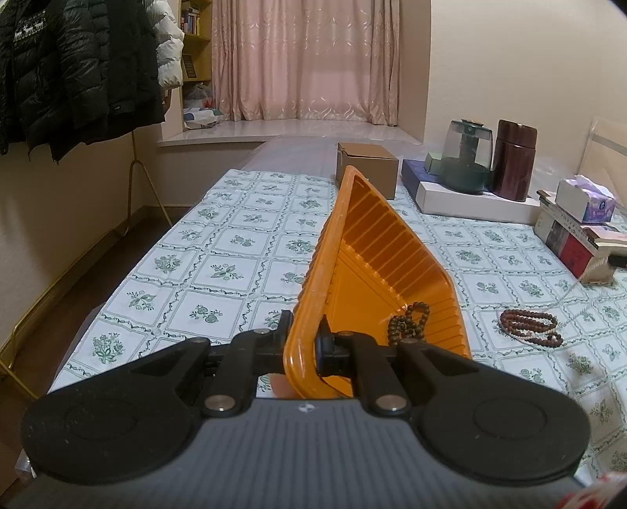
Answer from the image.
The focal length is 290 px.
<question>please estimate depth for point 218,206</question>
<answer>58.5 cm</answer>
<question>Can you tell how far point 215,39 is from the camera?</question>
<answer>175.9 cm</answer>
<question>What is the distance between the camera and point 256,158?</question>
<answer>92.6 cm</answer>
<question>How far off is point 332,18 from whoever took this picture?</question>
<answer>163.1 cm</answer>
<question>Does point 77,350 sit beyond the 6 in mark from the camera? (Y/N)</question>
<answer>Y</answer>
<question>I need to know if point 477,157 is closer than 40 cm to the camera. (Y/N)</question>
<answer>N</answer>
